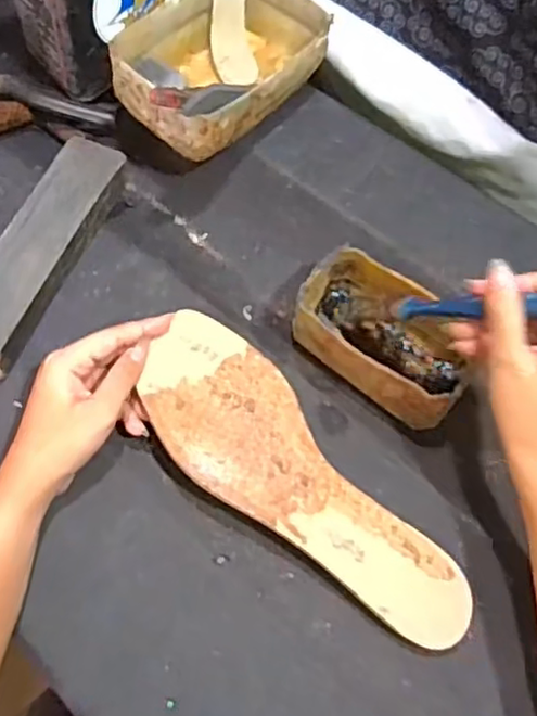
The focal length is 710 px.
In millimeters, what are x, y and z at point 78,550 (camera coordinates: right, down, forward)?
(-114, 111, 442)

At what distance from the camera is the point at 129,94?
542 millimetres

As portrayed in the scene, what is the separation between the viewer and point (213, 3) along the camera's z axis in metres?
0.604

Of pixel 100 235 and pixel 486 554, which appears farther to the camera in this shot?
pixel 100 235

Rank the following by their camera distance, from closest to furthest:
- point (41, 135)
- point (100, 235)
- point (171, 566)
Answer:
point (171, 566), point (100, 235), point (41, 135)

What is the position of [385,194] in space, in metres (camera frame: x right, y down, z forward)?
(0.097, -0.137, 0.587)

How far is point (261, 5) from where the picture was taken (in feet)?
2.015

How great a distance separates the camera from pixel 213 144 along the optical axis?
1.809 ft

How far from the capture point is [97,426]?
1.409 ft

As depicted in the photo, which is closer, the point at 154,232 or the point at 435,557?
the point at 435,557

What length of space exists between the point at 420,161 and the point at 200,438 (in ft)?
1.021

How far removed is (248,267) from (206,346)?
0.433ft

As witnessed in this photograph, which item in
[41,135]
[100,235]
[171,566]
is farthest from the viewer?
[41,135]

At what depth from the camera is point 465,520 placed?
48.6 centimetres

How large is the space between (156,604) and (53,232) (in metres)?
0.251

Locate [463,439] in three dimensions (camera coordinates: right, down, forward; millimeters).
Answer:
(134, 53, 532)

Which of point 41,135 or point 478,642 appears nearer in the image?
point 478,642

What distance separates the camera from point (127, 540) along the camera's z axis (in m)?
0.453

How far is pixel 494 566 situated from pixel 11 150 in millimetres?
474

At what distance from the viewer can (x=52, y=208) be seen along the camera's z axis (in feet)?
1.661

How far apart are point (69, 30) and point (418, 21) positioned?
38.0 centimetres

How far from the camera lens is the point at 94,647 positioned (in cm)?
42.6
